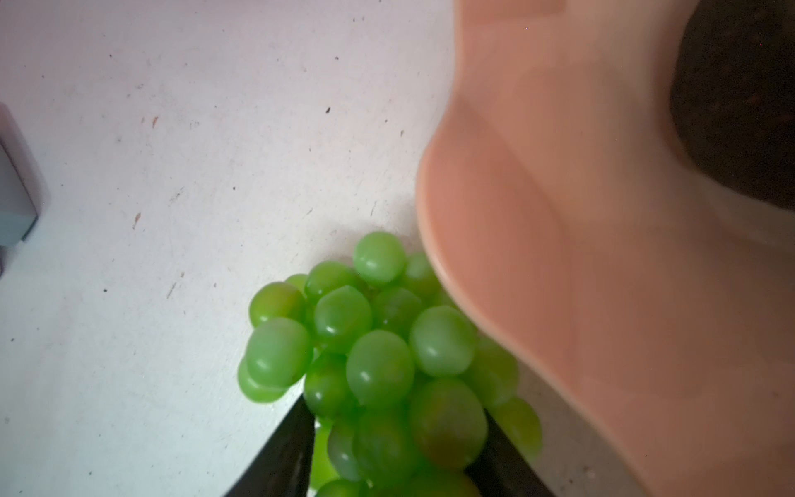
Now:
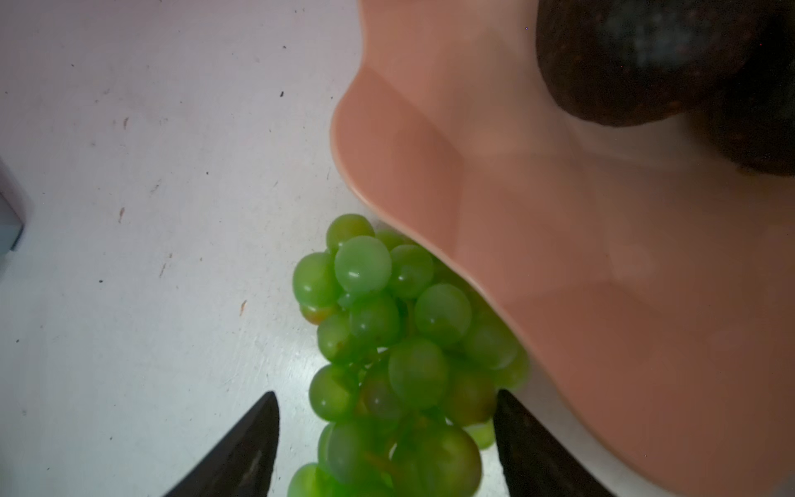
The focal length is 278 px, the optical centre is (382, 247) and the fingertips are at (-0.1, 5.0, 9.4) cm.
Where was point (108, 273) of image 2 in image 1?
[113, 283]
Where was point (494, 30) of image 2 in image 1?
[614, 66]
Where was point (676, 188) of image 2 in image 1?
out of view
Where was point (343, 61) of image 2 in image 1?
[405, 80]
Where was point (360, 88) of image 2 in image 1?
[453, 128]
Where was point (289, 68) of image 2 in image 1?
[339, 81]
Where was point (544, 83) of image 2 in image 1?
[679, 139]
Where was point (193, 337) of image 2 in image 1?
[194, 374]
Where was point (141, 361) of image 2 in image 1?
[135, 390]
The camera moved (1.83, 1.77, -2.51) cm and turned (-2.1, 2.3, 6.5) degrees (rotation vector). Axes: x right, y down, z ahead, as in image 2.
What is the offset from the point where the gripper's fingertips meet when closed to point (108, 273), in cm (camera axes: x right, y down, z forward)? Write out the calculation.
Match in image 1: (113, 283)
Lens distortion: small
Without the rotation = (113, 283) rotated by (2.1, -2.3, -6.5) degrees = (98, 306)
Parallax in y = 306 - 273 = 33 px
Pixels from centre = 306 - 247 = 59 px
Depth = (focal length * move down - pixels from centre * move ahead) / parallax = (278 * 1.77 - 59 * (-2.51)) / 33 = (492.06 - (-148.09)) / 33 = 640.15 / 33 = 19.4 cm
Right of the camera = (x - centre x) * depth / focal length = (108 - 382) * 19.4 / 278 = -19.1 cm
Down from the camera = (y - centre y) * depth / focal length = (273 - 247) * 19.4 / 278 = 1.8 cm
Offset = (right, down, depth) - fingertips = (-19.1, 1.8, 19.4) - (-0.1, 5.0, 9.4) = (-19.0, -3.2, 10.0) cm
Would closing now pinch that exact spot? no
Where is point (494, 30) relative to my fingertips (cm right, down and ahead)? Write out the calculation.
Match in image 1: (614, 66)
Lens distortion: small
Without the rotation = (614, 66) rotated by (2.1, -2.3, -6.5) degrees = (579, 32)
Parallax in x = 579 - 494 = 85 px
Pixels from centre = 579 - 382 = 197 px
Depth = (focal length * move right - pixels from centre * move ahead) / parallax = (278 * 1.83 - 197 * (-2.51)) / 85 = (508.74 - (-494.47)) / 85 = 1003.21 / 85 = 11.8 cm
Right of the camera: about 4.8 cm
Down from the camera: about -8.6 cm
Offset = (right, down, depth) - fingertips = (4.8, -8.6, 11.8) - (-0.1, 5.0, 9.4) = (4.9, -13.6, 2.4) cm
Would closing now pinch that exact spot? no
